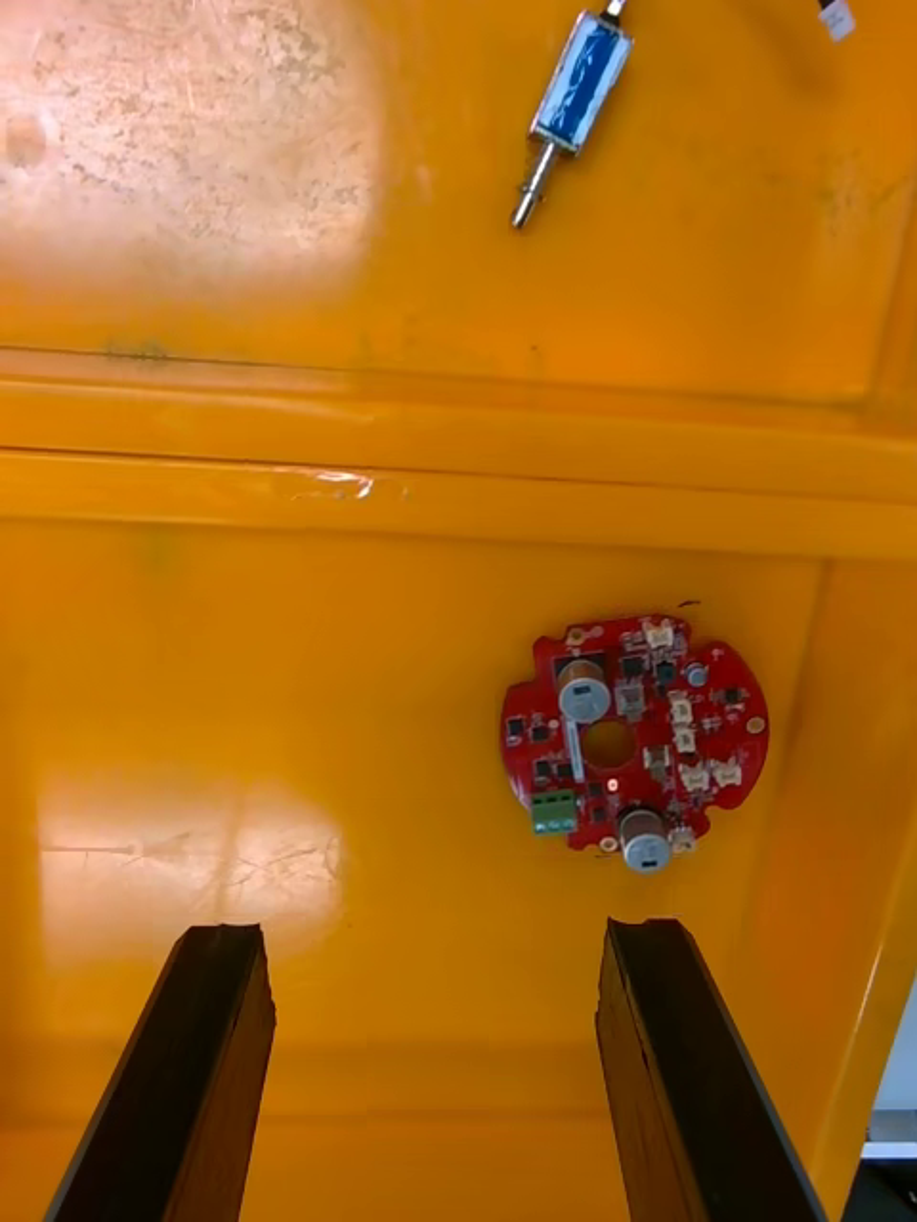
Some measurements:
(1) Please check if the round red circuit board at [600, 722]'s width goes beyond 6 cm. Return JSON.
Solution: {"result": true}
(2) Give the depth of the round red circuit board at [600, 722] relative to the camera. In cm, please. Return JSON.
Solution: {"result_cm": 26.2}
